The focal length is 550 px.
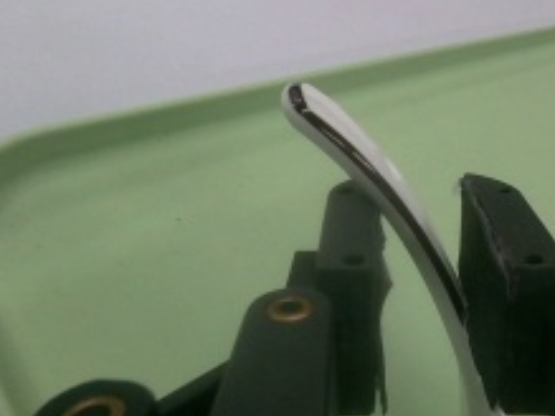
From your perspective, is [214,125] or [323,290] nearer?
[323,290]

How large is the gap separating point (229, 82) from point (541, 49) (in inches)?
7.87

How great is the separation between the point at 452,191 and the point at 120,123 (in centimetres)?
11.9

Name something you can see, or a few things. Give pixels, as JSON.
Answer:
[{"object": "curved handle", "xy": [376, 161]}]

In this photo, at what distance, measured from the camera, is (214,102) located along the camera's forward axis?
0.18 m

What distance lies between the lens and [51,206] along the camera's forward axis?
0.15 metres

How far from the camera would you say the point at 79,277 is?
0.477ft

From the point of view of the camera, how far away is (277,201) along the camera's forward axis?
0.18m

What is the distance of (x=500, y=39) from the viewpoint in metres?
0.27

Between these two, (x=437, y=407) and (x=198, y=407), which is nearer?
(x=198, y=407)

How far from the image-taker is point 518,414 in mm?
76

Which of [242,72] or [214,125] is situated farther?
[242,72]

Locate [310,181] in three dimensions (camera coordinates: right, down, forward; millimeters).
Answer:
(12, -9, 186)

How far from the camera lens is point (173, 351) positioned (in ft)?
0.46

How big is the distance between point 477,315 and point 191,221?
0.10 meters

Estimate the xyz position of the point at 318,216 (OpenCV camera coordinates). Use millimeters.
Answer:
(14, 3, 178)

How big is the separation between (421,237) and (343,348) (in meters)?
0.02

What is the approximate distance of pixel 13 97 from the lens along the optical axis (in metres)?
0.18
